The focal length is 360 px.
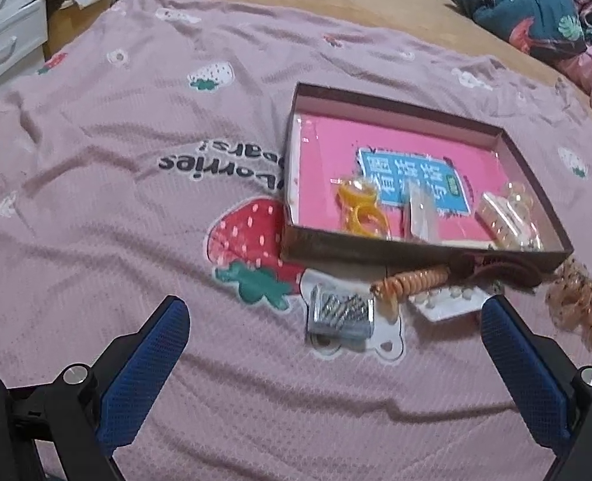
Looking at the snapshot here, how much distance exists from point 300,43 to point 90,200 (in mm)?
427

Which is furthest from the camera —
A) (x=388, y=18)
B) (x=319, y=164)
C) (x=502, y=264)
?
(x=388, y=18)

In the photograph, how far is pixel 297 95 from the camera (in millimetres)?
406

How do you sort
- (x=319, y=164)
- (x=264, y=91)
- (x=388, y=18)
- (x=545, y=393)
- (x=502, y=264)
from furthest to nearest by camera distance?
1. (x=388, y=18)
2. (x=264, y=91)
3. (x=319, y=164)
4. (x=502, y=264)
5. (x=545, y=393)

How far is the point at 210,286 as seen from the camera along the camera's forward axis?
253 millimetres

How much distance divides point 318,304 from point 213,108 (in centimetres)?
26.1

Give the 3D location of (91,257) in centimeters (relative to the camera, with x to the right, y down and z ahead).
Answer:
(-15.9, 1.7, 24.8)

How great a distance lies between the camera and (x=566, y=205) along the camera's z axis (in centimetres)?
39.2

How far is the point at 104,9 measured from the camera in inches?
50.93

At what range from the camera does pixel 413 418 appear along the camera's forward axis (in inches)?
8.44

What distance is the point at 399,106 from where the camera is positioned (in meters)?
0.419

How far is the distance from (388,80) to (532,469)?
52.3 centimetres

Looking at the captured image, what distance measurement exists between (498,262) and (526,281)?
0.053 m

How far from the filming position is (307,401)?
0.704 ft

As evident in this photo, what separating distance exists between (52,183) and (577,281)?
0.522 metres

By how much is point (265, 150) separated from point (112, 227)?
0.563 ft

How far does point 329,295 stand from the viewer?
24.7 cm

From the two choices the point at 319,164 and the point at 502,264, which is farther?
the point at 319,164

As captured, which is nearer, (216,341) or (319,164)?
(216,341)

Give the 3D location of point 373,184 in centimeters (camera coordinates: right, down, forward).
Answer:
(7.6, -5.5, 34.5)

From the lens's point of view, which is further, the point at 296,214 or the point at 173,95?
the point at 173,95

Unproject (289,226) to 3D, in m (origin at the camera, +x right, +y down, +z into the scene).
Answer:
(-0.005, -0.010, 0.265)

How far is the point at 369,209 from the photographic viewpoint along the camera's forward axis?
0.318 m
